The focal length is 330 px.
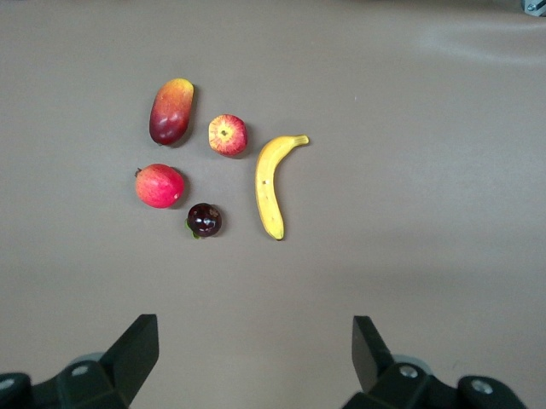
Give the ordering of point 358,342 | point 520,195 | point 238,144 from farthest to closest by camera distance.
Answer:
point 520,195 > point 238,144 > point 358,342

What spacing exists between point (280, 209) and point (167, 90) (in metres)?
0.285

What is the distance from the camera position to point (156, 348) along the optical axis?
153mm

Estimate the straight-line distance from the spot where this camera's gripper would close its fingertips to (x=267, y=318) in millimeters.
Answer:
477

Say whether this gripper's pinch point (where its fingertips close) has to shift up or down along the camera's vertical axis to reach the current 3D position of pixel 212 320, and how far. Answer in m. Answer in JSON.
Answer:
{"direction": "down", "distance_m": 0.151}

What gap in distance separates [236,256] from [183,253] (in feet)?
0.329

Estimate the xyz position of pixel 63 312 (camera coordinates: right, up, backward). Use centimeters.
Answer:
(-41.1, -20.2, -63.4)

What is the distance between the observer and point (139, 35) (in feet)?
2.005

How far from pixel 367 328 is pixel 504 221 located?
1.964 ft

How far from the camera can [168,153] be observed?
61.8 cm

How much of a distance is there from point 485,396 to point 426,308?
0.576 meters

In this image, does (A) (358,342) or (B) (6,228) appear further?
(B) (6,228)

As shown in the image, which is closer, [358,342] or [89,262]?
[358,342]

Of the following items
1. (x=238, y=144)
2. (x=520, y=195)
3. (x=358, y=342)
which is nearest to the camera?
(x=358, y=342)

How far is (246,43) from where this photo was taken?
60.5cm

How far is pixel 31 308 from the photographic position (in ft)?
2.085

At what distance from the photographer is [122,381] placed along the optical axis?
0.117 m

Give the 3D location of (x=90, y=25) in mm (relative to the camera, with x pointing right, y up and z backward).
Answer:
(-348, 343, -613)

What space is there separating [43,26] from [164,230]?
0.443 meters

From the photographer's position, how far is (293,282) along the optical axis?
615 mm

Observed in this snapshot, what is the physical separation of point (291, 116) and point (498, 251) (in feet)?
1.485

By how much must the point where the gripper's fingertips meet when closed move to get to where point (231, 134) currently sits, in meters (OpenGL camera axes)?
(-0.063, 0.185, -0.386)

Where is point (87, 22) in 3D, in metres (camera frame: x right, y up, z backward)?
(-0.352, 0.348, -0.613)

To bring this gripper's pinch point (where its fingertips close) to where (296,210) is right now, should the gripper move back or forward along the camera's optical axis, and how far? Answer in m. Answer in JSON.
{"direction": "forward", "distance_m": 0.447}

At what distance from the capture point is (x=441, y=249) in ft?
1.976

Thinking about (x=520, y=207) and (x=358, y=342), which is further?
(x=520, y=207)

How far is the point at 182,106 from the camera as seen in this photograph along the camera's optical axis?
0.571 metres
